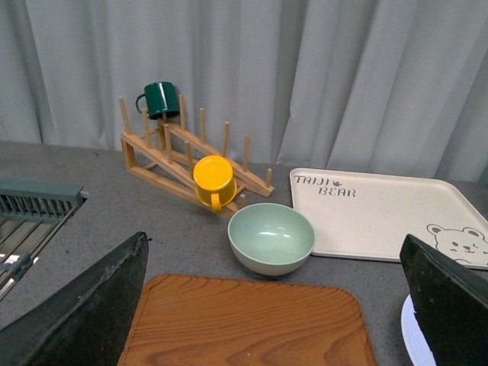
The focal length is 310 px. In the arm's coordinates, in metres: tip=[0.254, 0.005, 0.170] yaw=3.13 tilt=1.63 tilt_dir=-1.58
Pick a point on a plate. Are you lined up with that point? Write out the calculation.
Plate: at (406, 335)
Where the gripper would land if lowered straight down: below the image
Offset right in the image ≈ 0.194 m
Offset up in the image ≈ 0.162 m
Image right, in the arm's axes = (cos(yaw), sin(yaw)) = (cos(3.13), sin(3.13)) = (-1.000, 0.012)
Image up, in the arm's axes = (-sin(yaw), cos(yaw)) = (-0.012, -1.000)
Move = offset right × image right + offset up × image up = 0.194 × (-1.000, 0.012) + 0.162 × (-0.012, -1.000) = (-0.196, -0.160) m
Target = tip + move = (0.254, 0.005) + (-0.196, -0.160) = (0.058, -0.155) m
Length of the move = √((-0.196)² + (-0.160)²) = 0.253 m
Lined up (within 0.02 m)? 0.253 ≥ 0.02, so no
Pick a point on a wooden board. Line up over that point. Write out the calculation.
Wooden board: at (244, 321)
Where the gripper would land if lowered straight down: below the image
Offset right in the image ≈ -0.002 m
Offset up in the image ≈ 0.187 m
Image right, in the arm's axes = (cos(yaw), sin(yaw)) = (cos(3.13), sin(3.13)) = (-1.000, 0.012)
Image up, in the arm's axes = (-sin(yaw), cos(yaw)) = (-0.012, -1.000)
Move = offset right × image right + offset up × image up = -0.002 × (-1.000, 0.012) + 0.187 × (-0.012, -1.000) = (0.000, -0.187) m
Target = tip + move = (0.254, 0.005) + (0.000, -0.187) = (0.254, -0.182) m
Length of the move = √(0.000² + (-0.187)²) = 0.187 m
Already lined up (within 0.02 m)? 0.187 ≥ 0.02, so no
